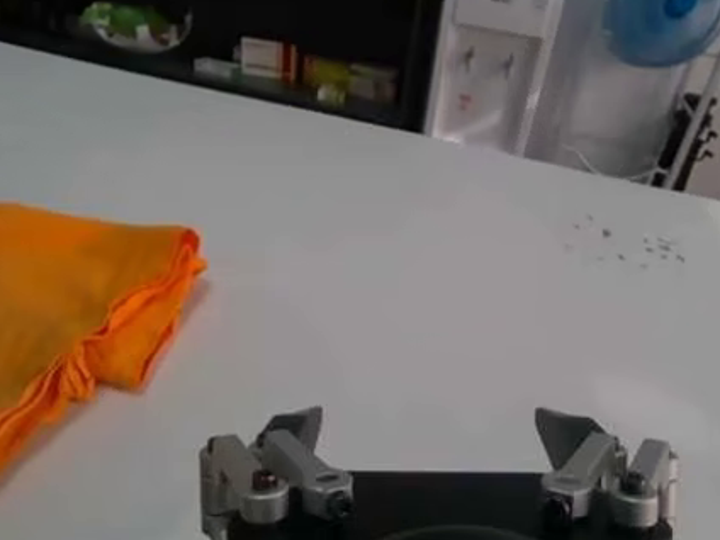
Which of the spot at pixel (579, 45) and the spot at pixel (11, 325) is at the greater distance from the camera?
spot at pixel (579, 45)
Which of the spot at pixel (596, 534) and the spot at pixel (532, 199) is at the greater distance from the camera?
spot at pixel (532, 199)
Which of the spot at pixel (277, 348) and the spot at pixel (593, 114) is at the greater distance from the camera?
spot at pixel (593, 114)
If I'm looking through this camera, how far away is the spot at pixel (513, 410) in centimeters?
32.1
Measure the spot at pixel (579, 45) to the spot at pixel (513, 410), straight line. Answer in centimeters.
158.0
